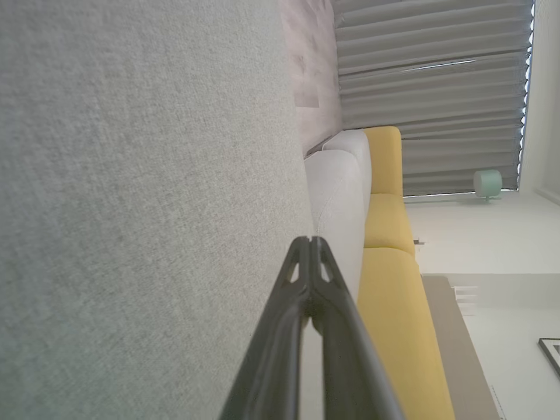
**Find the depth of pixel (353, 24).**
around 3.15 metres

**Taking 0.07 metres as the threshold, is pixel (127, 65) beyond it from the camera?**
yep

**What's the depth to pixel (501, 63)?**
around 2.81 metres

**Which of pixel (327, 186) and pixel (242, 114) is at the front, depth-wise?**
pixel (242, 114)

**Can you tell if pixel (518, 94) is closer to the camera than pixel (492, 228)?**
nope

**how far apart pixel (518, 94) and pixel (242, 114)**
around 3.88 metres

